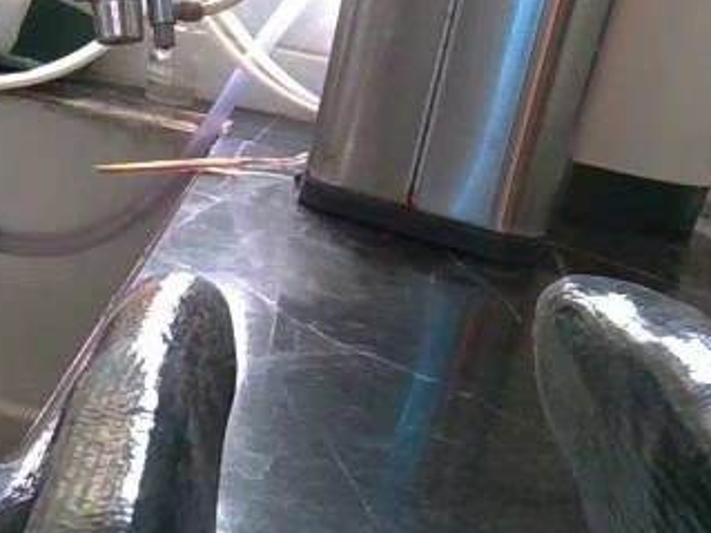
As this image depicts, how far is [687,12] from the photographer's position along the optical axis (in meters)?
0.457

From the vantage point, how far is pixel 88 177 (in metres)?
0.558

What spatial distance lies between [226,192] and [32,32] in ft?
0.922

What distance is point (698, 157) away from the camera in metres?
0.490

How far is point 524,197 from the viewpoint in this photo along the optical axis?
37.0 cm

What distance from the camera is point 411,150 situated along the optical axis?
1.218 feet

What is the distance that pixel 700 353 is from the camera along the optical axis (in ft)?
0.251

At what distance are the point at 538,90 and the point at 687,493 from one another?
0.306 meters

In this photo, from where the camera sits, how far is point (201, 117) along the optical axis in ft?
1.825

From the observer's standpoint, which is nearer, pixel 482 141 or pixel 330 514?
pixel 330 514

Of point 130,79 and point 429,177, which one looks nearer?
point 429,177

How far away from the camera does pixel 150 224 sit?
0.567 meters

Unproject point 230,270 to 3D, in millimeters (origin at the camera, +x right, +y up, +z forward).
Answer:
(-42, -1, 294)

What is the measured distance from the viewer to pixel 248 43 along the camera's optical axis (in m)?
0.519

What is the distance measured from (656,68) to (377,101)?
0.174 meters

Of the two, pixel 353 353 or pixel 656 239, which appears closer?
pixel 353 353

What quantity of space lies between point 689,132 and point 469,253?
0.183 metres

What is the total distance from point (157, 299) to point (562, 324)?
0.140 ft

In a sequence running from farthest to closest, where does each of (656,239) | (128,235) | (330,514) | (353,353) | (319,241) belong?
(128,235) > (656,239) > (319,241) > (353,353) > (330,514)

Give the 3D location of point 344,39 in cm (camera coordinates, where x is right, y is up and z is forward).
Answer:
(-0.5, 9.9, 38.4)

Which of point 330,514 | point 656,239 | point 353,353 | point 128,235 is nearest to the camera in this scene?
point 330,514

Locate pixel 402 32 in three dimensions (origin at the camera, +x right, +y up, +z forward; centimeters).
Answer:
(1.9, 9.6, 36.4)

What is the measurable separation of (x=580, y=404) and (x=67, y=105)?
507 millimetres
